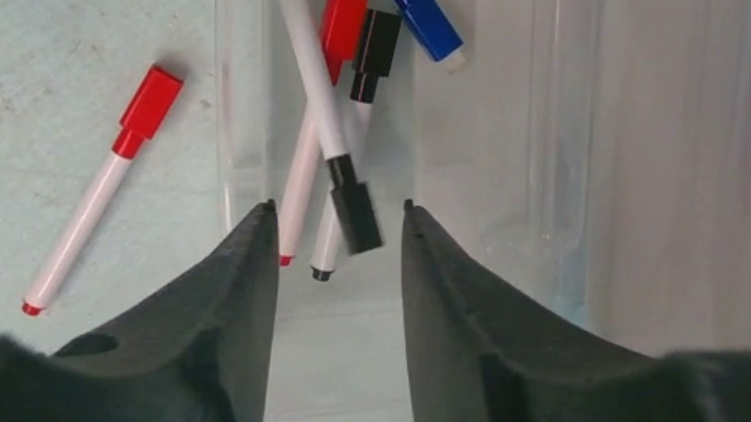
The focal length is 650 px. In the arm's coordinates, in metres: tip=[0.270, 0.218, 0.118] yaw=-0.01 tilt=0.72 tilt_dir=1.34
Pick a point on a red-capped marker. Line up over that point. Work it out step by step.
Red-capped marker: pixel (161, 86)
Spot straight below the gripper: (292, 138)
Error right in the image ≈ -0.046 m
Error up in the image ≈ 0.022 m
Image right, in the arm's axes = (cos(yaw), sin(yaw)) = (cos(-0.01), sin(-0.01)) = (1.000, -0.010)
Image up, in the arm's axes = (-sin(yaw), cos(yaw)) = (0.010, 1.000)
Move = error right × image right + error up × image up = -0.046 × (1.000, -0.010) + 0.022 × (0.010, 1.000) = (-0.046, 0.022) m
Target = tip + move = (0.270, 0.218) + (-0.046, 0.022) = (0.224, 0.240) m
Distance to move = √((-0.046)² + 0.022²) = 0.051 m
Lined up already (within 0.02 m)? 0.051 ≥ 0.02, so no
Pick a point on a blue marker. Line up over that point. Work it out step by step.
Blue marker: pixel (431, 29)
Spot straight below the gripper: (292, 138)
Error right in the image ≈ 0.050 m
Error up in the image ≈ 0.040 m
Image right, in the arm's axes = (cos(yaw), sin(yaw)) = (cos(-0.01), sin(-0.01)) = (1.000, -0.010)
Image up, in the arm's axes = (-sin(yaw), cos(yaw)) = (0.010, 1.000)
Move = error right × image right + error up × image up = 0.050 × (1.000, -0.010) + 0.040 × (0.010, 1.000) = (0.050, 0.040) m
Target = tip + move = (0.270, 0.218) + (0.050, 0.040) = (0.320, 0.258) m
Distance to move = √(0.050² + 0.040²) = 0.064 m
Lined up already (within 0.02 m)? 0.064 ≥ 0.02, so no
